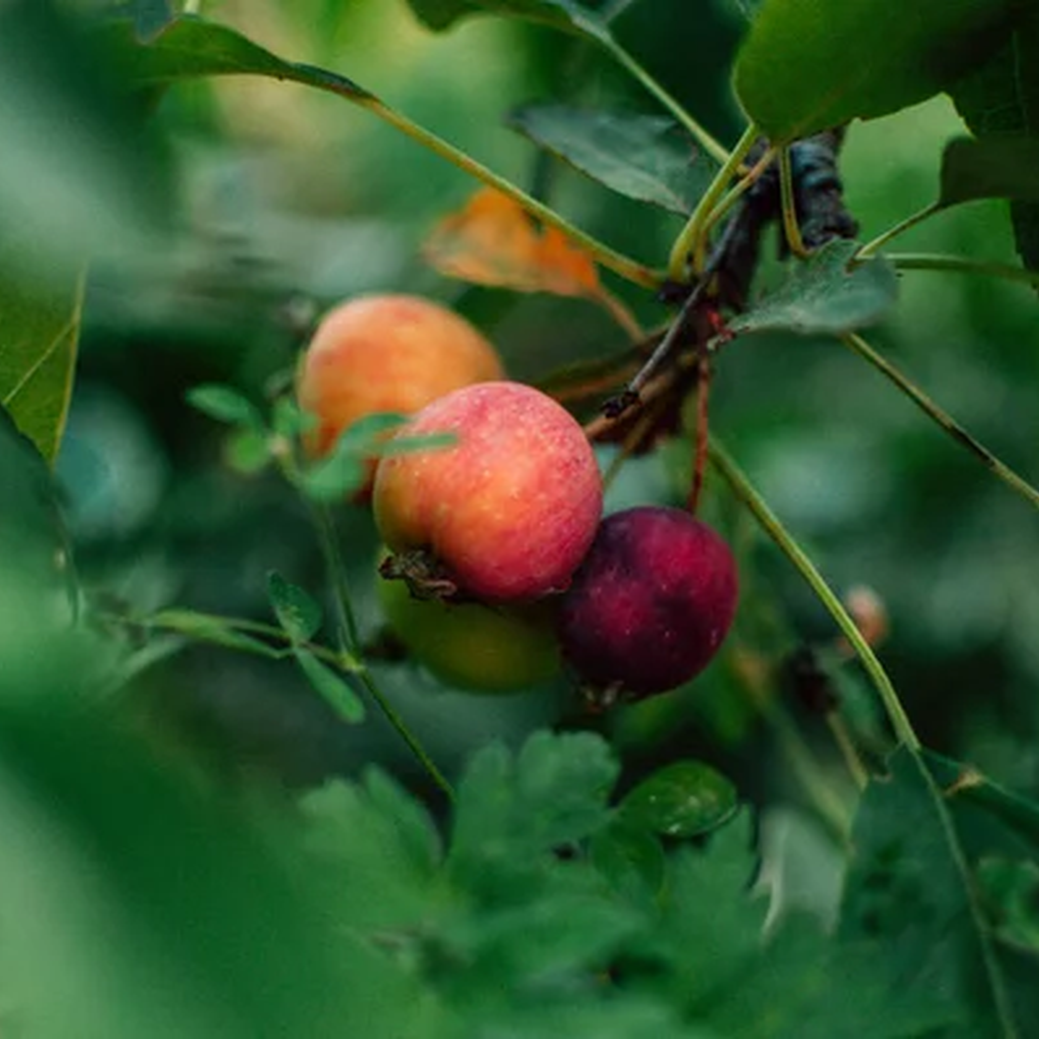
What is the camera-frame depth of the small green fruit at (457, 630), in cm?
30.8
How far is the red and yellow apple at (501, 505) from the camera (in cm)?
28.5
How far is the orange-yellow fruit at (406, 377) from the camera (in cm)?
31.8
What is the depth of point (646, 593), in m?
0.296
